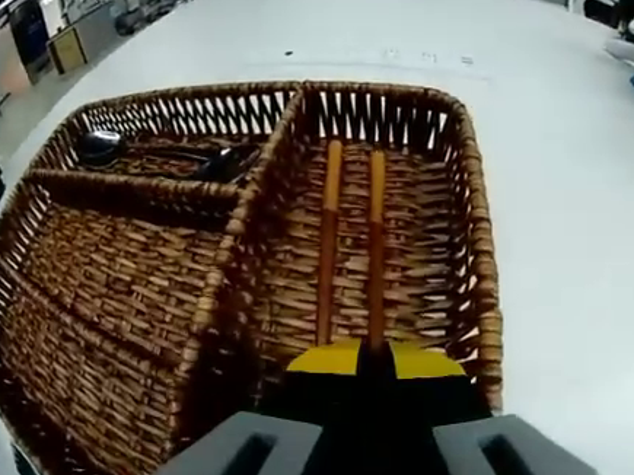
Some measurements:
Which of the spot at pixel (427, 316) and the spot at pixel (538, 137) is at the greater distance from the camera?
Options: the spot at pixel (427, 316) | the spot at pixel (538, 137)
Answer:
the spot at pixel (538, 137)
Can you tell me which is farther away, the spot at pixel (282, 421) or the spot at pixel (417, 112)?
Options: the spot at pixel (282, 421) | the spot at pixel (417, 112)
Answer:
the spot at pixel (417, 112)
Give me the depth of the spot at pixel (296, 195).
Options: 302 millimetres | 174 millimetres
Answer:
174 millimetres
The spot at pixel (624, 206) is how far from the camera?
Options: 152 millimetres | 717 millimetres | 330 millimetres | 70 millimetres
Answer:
152 millimetres
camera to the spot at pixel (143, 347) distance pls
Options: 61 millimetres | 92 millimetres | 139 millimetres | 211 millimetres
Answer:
139 millimetres
